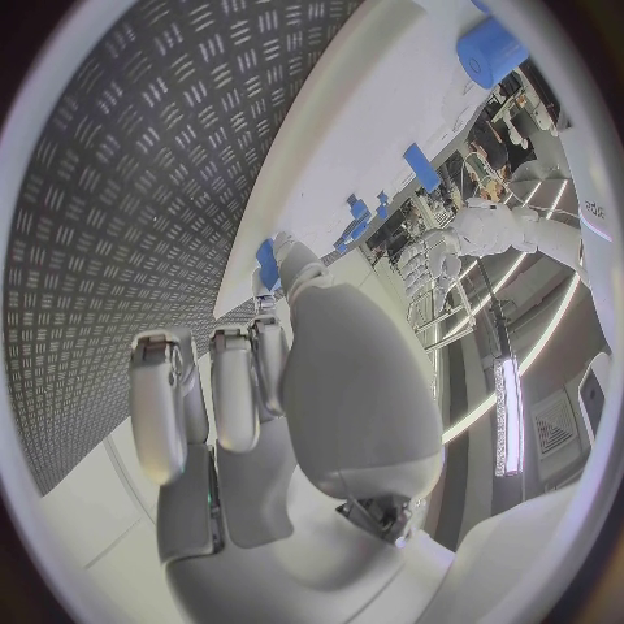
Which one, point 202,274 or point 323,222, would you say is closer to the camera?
point 202,274

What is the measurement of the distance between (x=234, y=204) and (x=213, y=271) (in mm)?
46

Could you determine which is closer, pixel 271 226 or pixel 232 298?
pixel 271 226

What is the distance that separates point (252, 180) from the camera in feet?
0.243

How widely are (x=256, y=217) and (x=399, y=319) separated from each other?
1.445 m

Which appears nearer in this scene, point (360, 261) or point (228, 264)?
point (228, 264)

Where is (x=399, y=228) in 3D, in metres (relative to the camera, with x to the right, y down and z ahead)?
(1.018, -0.736, 1.678)

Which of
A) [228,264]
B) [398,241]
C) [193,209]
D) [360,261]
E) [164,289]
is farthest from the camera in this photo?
[398,241]

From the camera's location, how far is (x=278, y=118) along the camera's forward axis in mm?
54

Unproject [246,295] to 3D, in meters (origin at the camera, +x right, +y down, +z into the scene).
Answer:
(-0.065, -0.014, 0.183)

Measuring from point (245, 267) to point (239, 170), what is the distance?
7.0 cm

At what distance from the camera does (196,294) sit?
0.115 m

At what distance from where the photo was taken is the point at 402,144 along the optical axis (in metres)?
0.101

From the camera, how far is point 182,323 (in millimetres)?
127

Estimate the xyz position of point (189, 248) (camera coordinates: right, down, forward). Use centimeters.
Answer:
(-6.1, -2.7, 7.8)

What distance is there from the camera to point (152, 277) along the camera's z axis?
69 mm

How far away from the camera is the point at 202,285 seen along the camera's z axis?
111 millimetres

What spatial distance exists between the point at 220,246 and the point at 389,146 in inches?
4.96

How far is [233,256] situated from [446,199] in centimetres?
96.9

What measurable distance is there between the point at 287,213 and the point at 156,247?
76mm

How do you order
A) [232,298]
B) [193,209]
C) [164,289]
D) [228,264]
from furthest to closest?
1. [232,298]
2. [228,264]
3. [164,289]
4. [193,209]

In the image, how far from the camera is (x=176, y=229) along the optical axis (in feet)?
0.204

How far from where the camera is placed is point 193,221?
67mm
